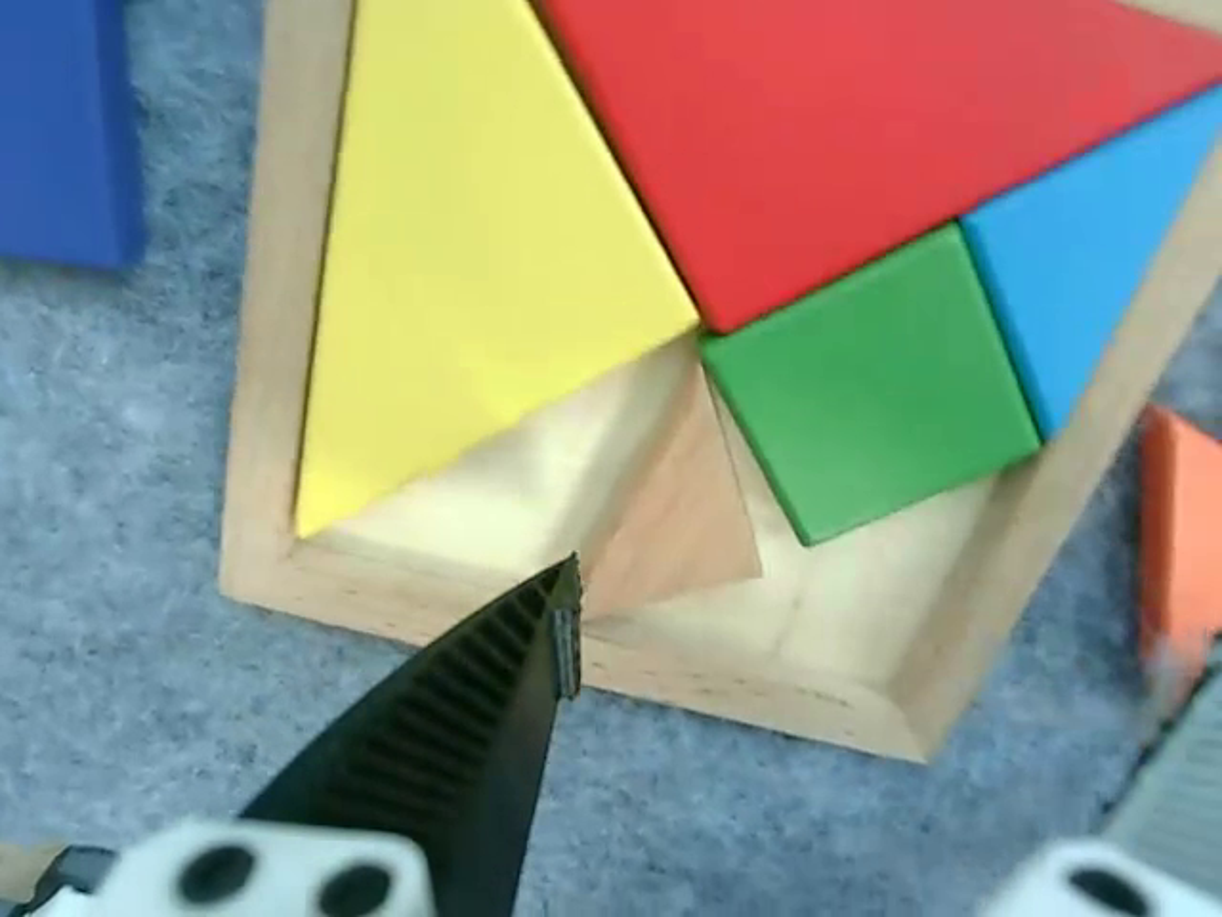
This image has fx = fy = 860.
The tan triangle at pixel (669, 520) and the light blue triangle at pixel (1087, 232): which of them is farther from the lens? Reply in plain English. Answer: That's the tan triangle.
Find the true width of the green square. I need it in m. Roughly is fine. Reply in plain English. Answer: Best guess: 0.04 m.
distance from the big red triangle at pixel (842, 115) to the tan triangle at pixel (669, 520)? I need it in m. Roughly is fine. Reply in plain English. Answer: About 0.06 m, straight-line.
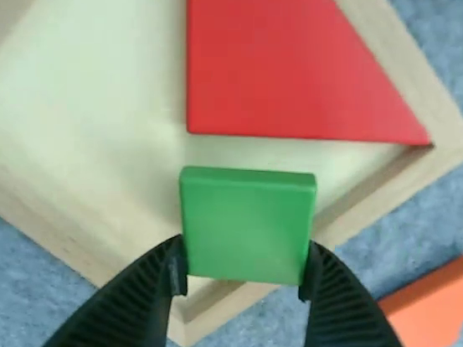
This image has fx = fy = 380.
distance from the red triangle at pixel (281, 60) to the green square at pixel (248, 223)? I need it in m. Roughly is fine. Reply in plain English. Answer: About 0.04 m, straight-line.
